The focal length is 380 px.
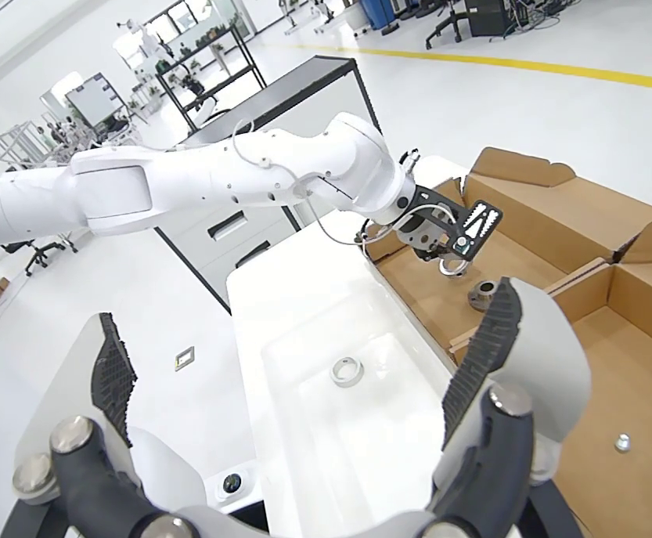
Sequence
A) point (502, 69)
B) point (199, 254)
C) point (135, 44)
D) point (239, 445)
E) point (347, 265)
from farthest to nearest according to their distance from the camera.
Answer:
point (135, 44) > point (502, 69) > point (239, 445) > point (199, 254) > point (347, 265)

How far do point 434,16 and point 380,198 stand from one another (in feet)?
16.01

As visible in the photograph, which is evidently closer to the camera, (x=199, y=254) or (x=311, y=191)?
(x=311, y=191)

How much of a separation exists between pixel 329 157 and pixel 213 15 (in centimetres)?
600.2

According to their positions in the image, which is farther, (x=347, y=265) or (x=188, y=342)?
(x=188, y=342)

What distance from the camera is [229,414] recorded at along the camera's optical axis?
55.44 inches

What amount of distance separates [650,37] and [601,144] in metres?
1.15

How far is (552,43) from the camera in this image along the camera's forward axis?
9.006ft

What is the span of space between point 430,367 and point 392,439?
108mm

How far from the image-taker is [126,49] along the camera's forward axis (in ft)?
17.24

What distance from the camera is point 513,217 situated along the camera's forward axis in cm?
60.4

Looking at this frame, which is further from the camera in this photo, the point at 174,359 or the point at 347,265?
the point at 174,359

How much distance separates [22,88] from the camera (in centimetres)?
503.7

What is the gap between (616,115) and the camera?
185.6 cm

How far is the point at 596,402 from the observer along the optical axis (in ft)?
1.28

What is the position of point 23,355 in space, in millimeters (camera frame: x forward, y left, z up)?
(2700, 2330, -657)

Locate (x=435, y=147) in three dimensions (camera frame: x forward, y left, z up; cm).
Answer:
(235.1, -63.9, 73.2)

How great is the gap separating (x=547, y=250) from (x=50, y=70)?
669.1 cm

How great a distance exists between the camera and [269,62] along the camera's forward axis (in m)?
5.00

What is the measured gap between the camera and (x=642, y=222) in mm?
603

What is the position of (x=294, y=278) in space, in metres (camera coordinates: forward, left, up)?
(0.788, 0.077, -0.023)

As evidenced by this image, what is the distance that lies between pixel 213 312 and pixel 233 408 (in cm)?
67.4

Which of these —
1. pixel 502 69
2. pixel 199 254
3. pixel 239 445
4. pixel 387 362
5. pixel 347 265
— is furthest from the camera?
pixel 502 69
